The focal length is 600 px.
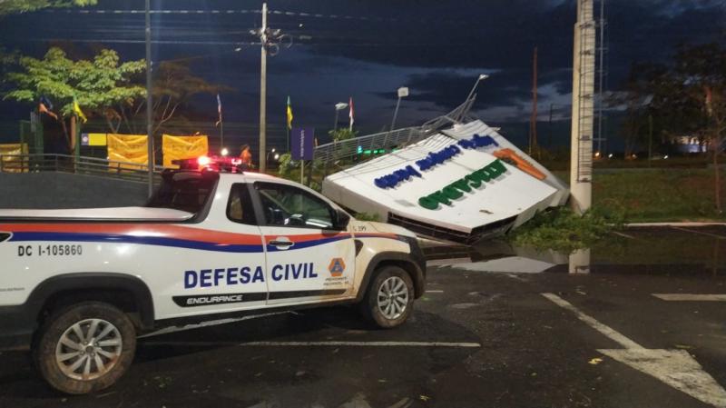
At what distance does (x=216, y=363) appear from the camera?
5574 millimetres

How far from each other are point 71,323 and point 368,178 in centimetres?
1171

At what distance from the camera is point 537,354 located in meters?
5.83

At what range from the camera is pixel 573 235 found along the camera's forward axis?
52.0 ft

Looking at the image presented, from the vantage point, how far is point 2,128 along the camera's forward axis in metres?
28.6

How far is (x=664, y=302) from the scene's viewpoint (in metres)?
8.29

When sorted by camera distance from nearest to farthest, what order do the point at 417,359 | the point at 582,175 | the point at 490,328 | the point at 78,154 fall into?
the point at 417,359, the point at 490,328, the point at 582,175, the point at 78,154

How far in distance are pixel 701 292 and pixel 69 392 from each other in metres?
8.55

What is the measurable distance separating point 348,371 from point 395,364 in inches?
18.3

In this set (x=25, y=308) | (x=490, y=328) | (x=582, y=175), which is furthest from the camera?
(x=582, y=175)

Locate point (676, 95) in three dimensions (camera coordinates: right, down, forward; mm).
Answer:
(20310, -6995, 38719)

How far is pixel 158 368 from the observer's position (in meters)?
5.43

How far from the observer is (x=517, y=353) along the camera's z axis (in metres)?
5.86

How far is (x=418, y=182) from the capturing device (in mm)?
16281

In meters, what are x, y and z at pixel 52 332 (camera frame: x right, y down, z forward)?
(-2.37, 0.97, 4.55)

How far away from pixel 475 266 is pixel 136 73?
958 inches

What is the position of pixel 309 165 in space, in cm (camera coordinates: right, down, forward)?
(-165, -116, 1827)

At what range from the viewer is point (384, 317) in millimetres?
6645

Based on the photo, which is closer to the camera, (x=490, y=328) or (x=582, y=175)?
(x=490, y=328)

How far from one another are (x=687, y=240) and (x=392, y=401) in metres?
13.4

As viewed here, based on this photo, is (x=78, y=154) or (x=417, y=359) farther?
(x=78, y=154)

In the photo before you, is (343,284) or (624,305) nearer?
(343,284)

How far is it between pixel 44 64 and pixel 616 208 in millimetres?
24323
